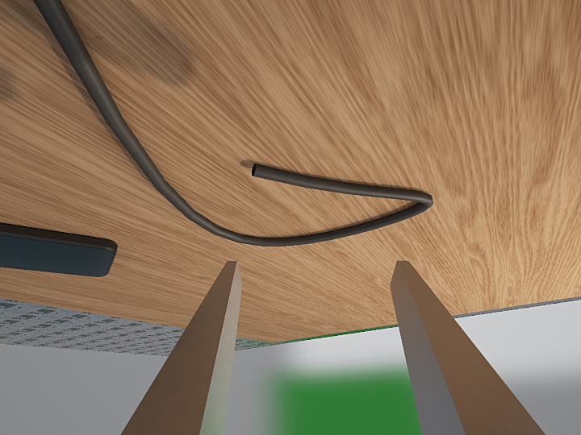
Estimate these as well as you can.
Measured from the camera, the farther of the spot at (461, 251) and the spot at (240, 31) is the spot at (461, 251).
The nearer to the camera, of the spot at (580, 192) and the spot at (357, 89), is the spot at (357, 89).
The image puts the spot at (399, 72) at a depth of 12.9 centimetres.
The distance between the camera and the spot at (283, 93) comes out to 13.4 centimetres.
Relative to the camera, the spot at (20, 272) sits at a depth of 28.6 centimetres.
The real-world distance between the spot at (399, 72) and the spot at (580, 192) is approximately 17.8 centimetres.
